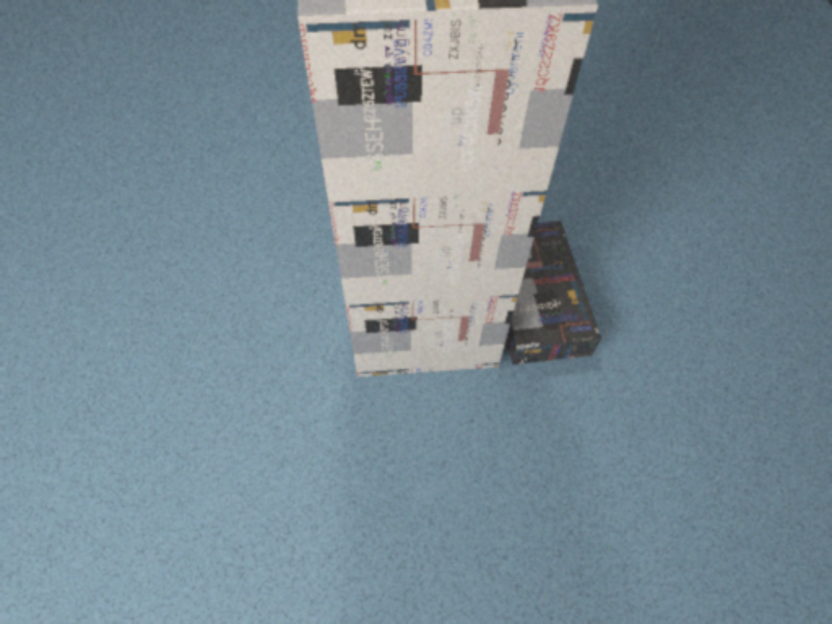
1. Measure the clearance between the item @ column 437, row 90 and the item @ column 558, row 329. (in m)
About 0.005 m
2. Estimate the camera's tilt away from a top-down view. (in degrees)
About 32 degrees
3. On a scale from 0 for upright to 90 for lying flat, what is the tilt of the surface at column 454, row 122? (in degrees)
About 0 degrees
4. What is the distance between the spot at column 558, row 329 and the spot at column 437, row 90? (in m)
About 0.214 m
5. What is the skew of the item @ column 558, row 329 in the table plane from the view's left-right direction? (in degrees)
About 82 degrees
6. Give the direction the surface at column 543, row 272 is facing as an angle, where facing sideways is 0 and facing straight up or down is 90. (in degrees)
About 90 degrees
